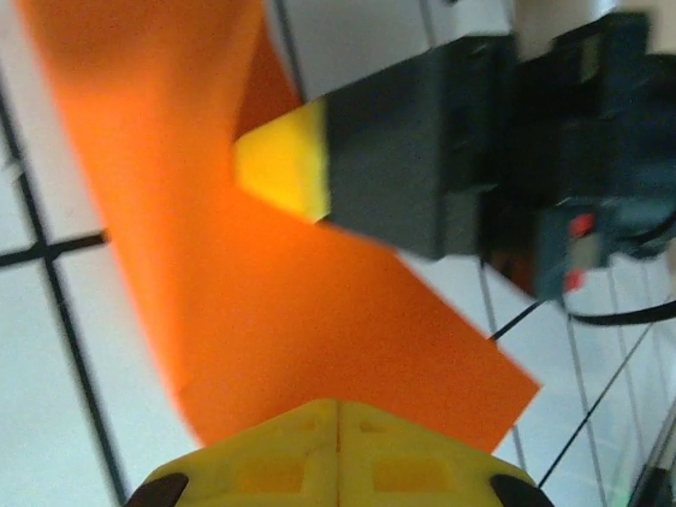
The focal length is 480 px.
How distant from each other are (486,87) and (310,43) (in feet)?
0.27

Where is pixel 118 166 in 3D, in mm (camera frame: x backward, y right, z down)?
(-129, -60, -24)

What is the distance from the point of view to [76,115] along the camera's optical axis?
12.3 cm

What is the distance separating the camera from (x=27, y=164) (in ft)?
0.38

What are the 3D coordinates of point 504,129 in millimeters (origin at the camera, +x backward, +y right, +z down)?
(-134, 47, -35)

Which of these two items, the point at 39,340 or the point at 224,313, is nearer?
the point at 39,340

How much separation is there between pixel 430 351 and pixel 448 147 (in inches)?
2.94

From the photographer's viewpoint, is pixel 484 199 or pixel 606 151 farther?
pixel 484 199

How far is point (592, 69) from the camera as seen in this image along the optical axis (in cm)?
10.7

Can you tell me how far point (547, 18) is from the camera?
0.458ft

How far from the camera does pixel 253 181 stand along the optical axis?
0.484 ft

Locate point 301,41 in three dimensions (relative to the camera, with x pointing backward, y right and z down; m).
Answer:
(-0.183, -0.014, -0.082)

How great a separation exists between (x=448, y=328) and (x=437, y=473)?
0.11 metres

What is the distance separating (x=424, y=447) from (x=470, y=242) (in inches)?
3.15

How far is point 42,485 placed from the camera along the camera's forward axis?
0.369ft

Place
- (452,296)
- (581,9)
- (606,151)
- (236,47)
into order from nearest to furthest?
(606,151) < (581,9) < (236,47) < (452,296)

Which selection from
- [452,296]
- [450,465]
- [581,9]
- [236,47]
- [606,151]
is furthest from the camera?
[452,296]

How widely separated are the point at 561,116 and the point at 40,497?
0.16 metres

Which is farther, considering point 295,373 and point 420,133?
point 295,373

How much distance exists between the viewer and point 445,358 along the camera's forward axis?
0.17 metres

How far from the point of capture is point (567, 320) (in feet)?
1.10

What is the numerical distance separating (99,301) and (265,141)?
64mm

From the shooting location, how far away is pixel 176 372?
13.8 centimetres
